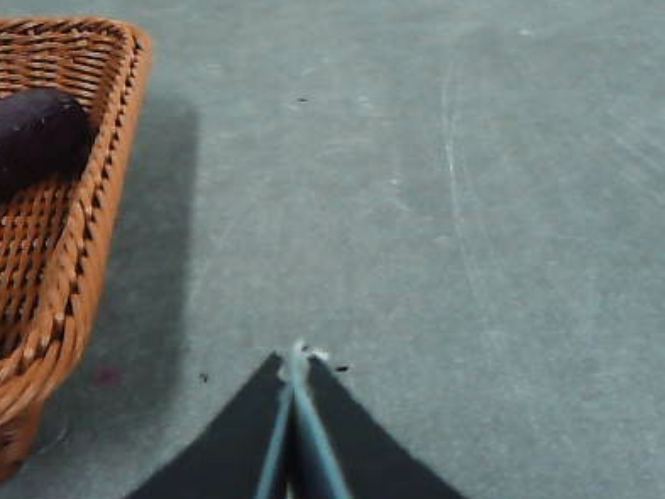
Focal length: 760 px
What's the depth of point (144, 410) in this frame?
10.9 in

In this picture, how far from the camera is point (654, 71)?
21.3 in

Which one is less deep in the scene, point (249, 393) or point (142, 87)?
point (249, 393)

